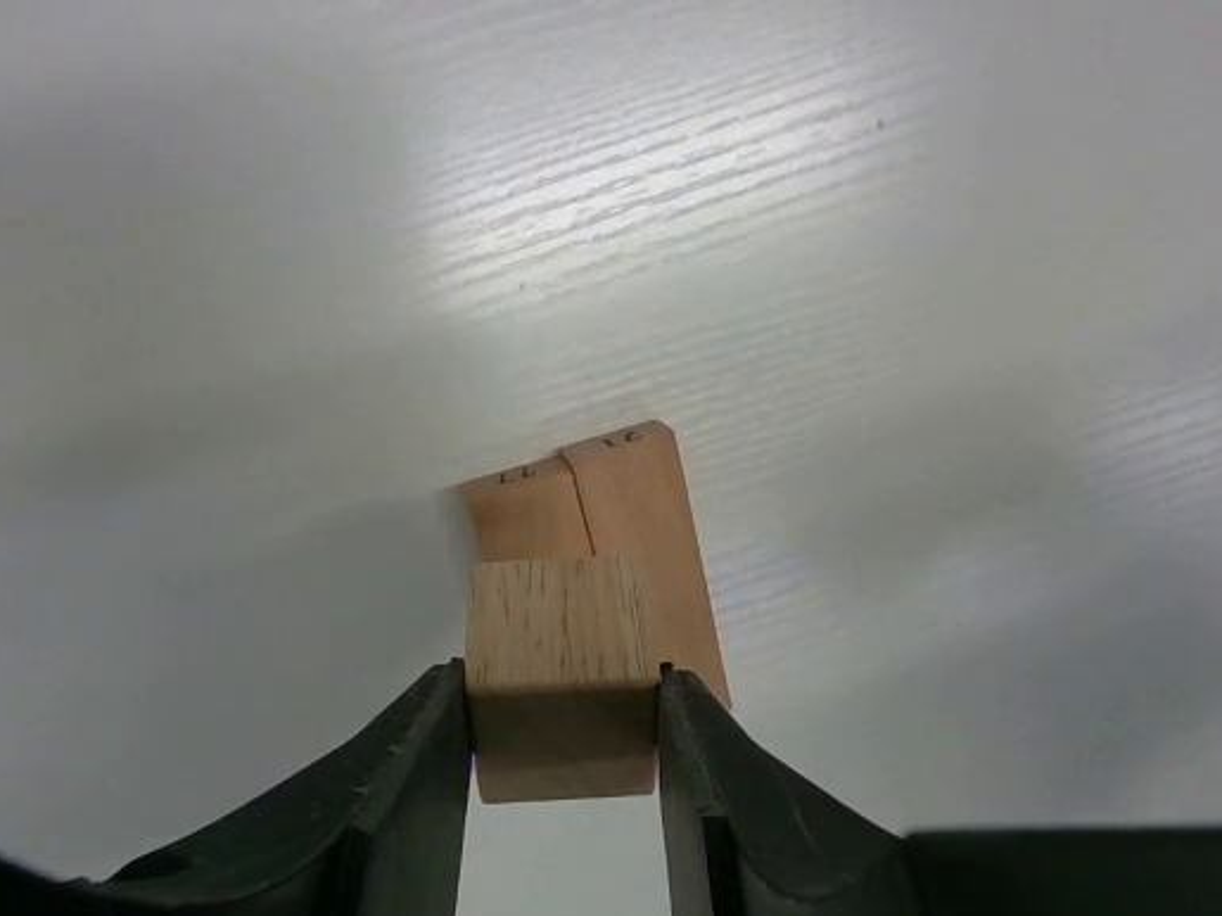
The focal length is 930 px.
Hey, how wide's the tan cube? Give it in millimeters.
28

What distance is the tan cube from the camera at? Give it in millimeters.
136

